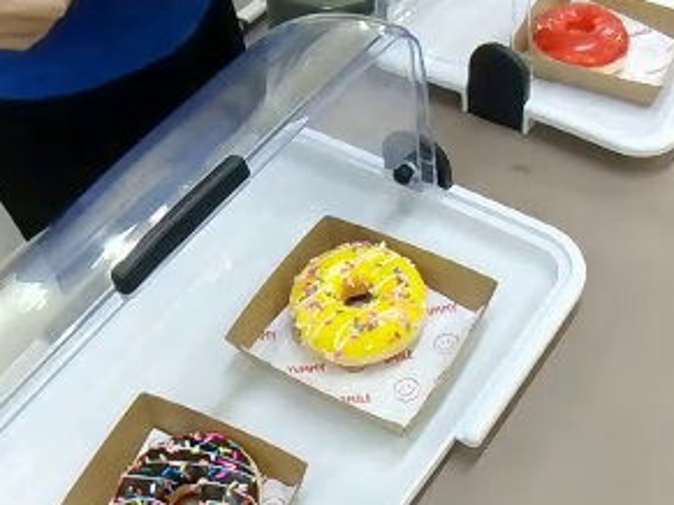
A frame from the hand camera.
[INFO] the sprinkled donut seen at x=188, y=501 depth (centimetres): 47.9
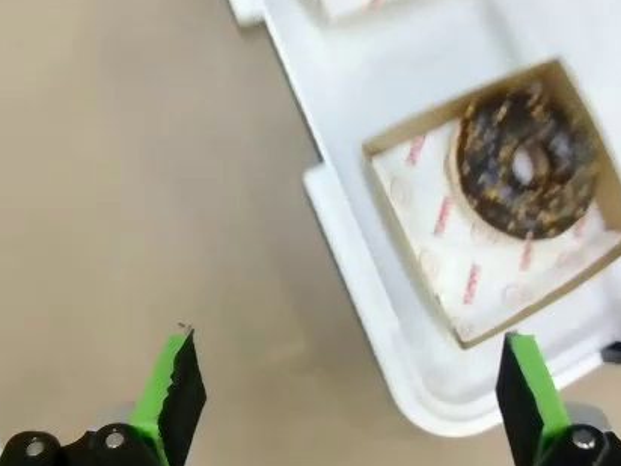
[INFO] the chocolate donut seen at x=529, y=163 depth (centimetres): 29.5
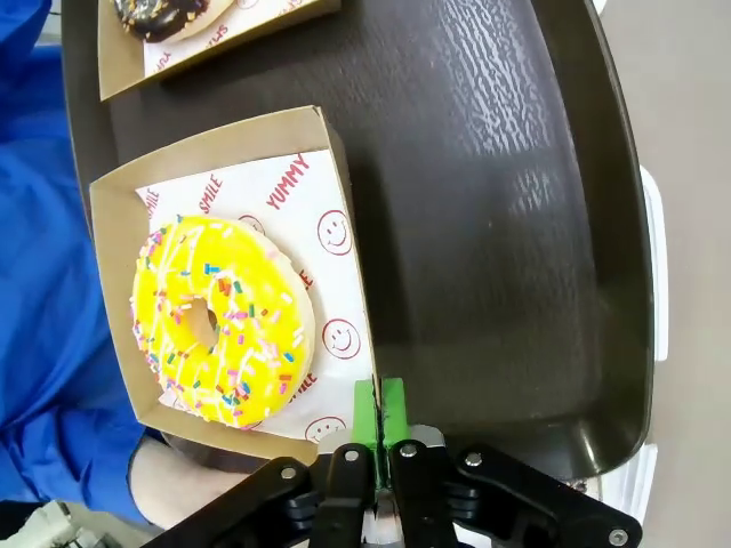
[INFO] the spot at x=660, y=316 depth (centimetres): 28.4
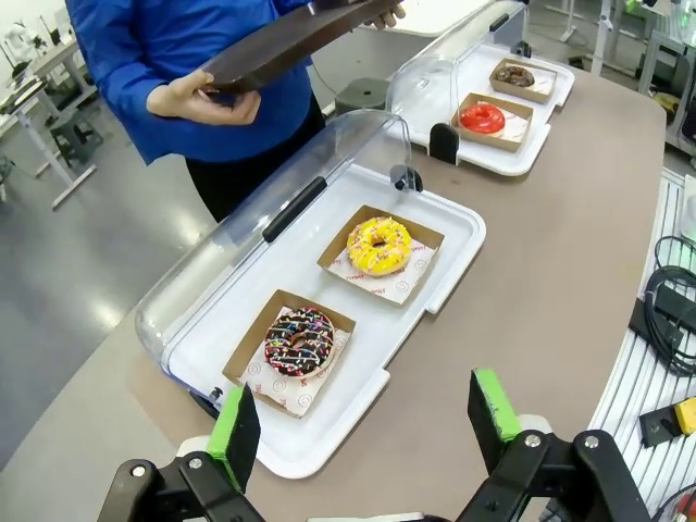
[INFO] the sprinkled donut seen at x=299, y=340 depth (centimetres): 49.6
